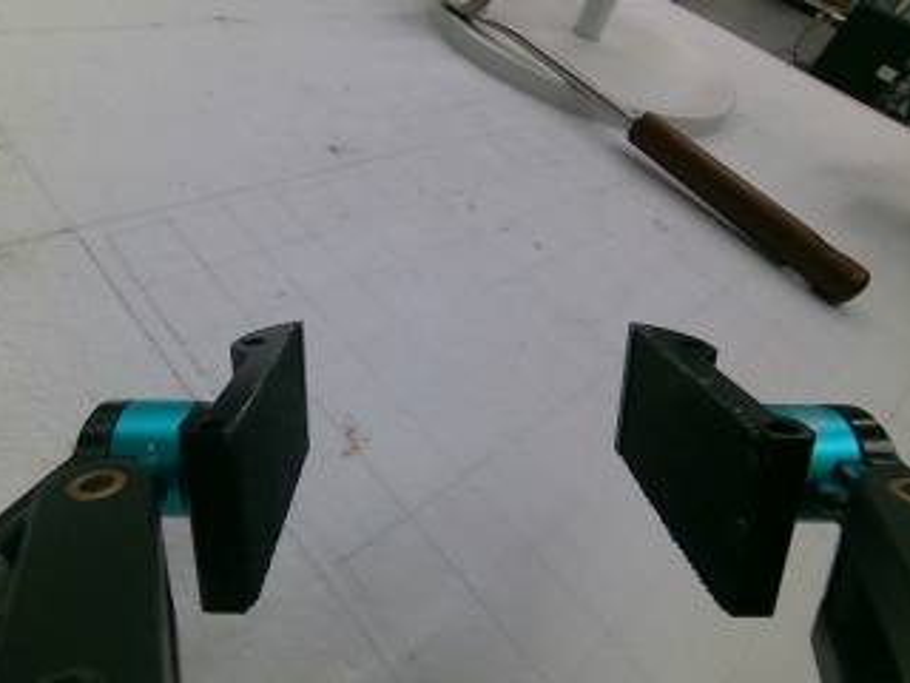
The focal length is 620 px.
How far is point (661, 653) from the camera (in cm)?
14.0
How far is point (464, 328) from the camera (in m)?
0.199
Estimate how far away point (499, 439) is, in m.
0.170
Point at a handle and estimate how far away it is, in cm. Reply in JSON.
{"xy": [840, 277], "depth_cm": 26.2}
